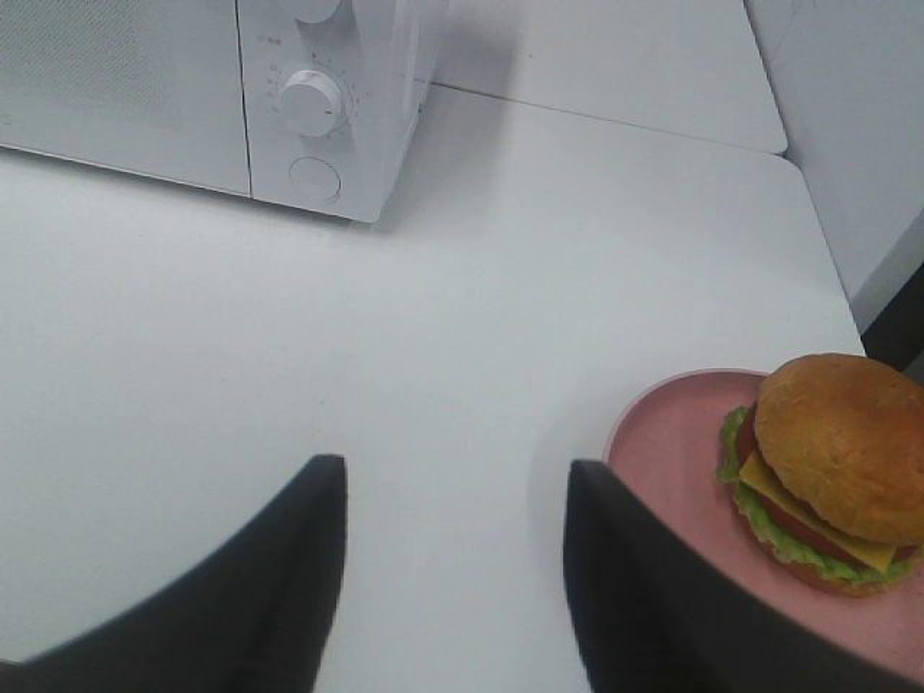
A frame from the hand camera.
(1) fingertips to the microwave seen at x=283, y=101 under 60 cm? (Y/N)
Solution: Y
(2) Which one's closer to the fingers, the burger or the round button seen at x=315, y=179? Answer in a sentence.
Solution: The burger sits closer.
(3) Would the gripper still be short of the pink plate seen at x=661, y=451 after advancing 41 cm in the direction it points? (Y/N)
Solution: N
